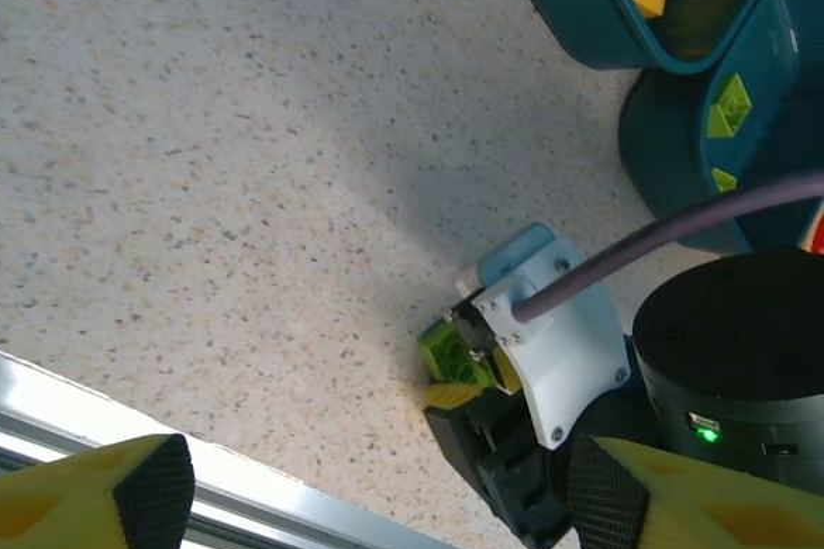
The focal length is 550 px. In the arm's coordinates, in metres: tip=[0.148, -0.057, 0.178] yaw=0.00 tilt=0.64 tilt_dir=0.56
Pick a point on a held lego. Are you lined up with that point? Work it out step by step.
Held lego: pixel (445, 348)
Spot straight below the gripper: (174, 291)
Error right in the image ≈ 0.136 m
Error up in the image ≈ -0.043 m
Image right, in the arm's axes = (cos(yaw), sin(yaw)) = (cos(0.00), sin(0.00)) = (1.000, 0.000)
Image up, in the arm's axes = (-sin(yaw), cos(yaw)) = (0.000, 1.000)
Move = error right × image right + error up × image up = 0.136 × (1.000, 0.000) + (-0.043) × (0.000, 1.000) = (0.136, -0.043) m
Goal = tip + move = (0.148, -0.057) + (0.136, -0.043) = (0.284, -0.100) m
Length of the move = √(0.136² + (-0.043)²) = 0.143 m
Lined up (within 0.02 m)? 0.143 ≥ 0.02, so no
